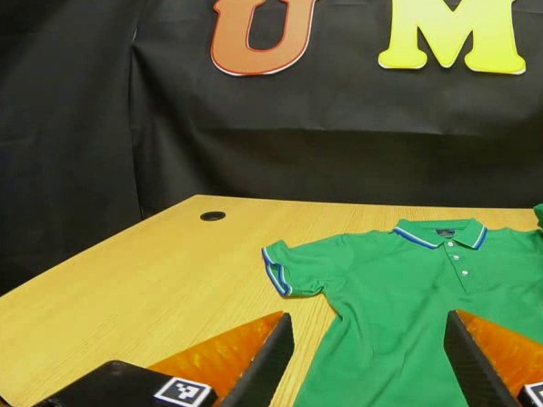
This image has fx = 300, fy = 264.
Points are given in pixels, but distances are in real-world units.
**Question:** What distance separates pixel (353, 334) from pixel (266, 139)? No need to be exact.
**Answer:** 0.51 m

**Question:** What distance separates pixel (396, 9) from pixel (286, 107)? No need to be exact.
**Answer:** 0.35 m

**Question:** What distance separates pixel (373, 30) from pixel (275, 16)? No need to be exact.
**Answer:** 0.24 m

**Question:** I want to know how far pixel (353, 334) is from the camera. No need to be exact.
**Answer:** 0.25 m

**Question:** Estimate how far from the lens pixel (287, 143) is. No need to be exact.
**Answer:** 0.63 m

